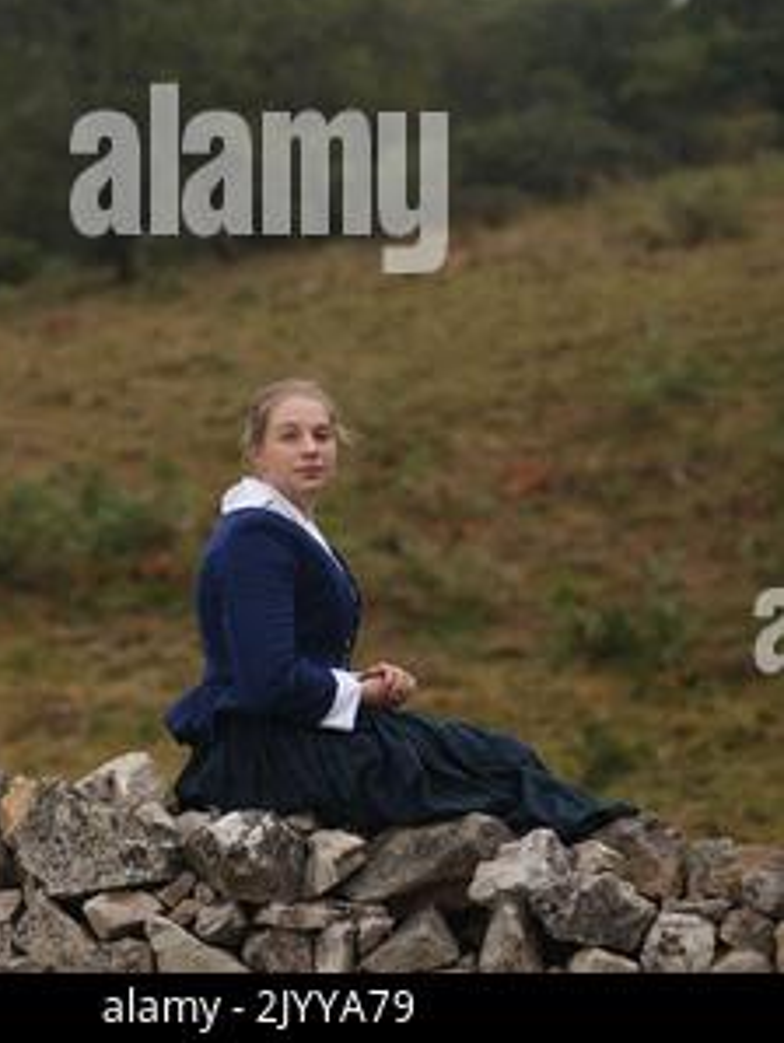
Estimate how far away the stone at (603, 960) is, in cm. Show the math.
Edge pixels: (567, 964), (638, 964)
True size ≈ 15.9 cm
Apparent size = 638 - 567 = 71 px
Focal length ≈ 4640 px
Distance = focal length × true size / apparent size = 4640 × 15.9 / 71 = 1039.1 cm
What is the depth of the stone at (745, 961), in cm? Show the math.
Edge pixels: (710, 969), (773, 969)
True size ≈ 14.0 cm
Apparent size = 773 - 710 = 63 px
Distance = focal length × true size / apparent size = 4640 × 14.0 / 63 = 1031.1 cm
